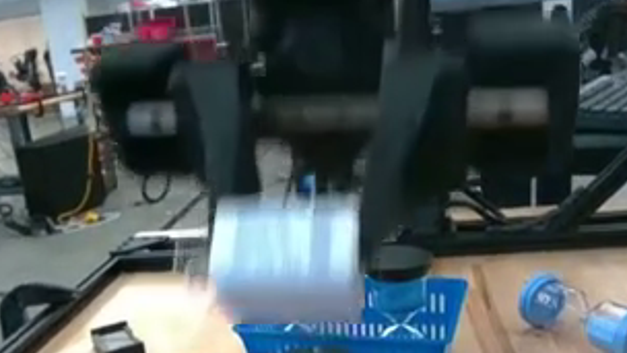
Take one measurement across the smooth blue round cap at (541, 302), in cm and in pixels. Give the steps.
True span: about 4.3 cm
Endpoints: (541, 273), (541, 327)
Apparent span = 327 - 273 = 54 px
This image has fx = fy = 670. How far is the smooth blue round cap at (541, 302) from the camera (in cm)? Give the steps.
Distance = focal length * true span / apparent span = 670 * 4.3 / 54 = 53.4 cm
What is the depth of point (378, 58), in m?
0.260
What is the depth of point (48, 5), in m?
4.994
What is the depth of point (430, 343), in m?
0.428
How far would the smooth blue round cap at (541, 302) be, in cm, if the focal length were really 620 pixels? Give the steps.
Distance = focal length * true span / apparent span = 620 * 4.3 / 54 = 49.4 cm
